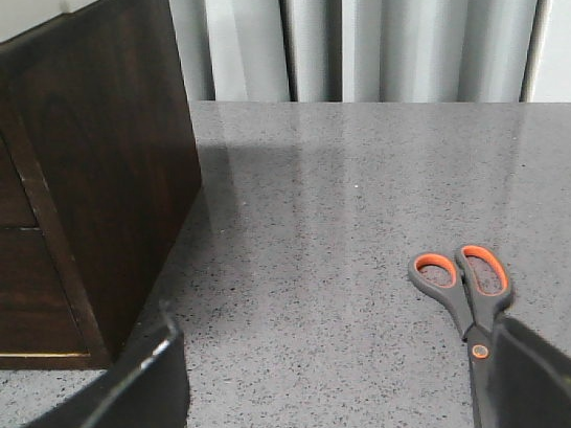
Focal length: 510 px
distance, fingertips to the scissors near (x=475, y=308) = 10.9 inches
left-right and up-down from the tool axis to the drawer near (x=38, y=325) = 7.3 inches to the left, 4.1 inches down
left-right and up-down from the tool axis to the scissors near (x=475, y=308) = 4.0 inches to the right, 4.8 inches down
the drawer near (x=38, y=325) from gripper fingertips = 11.0 inches
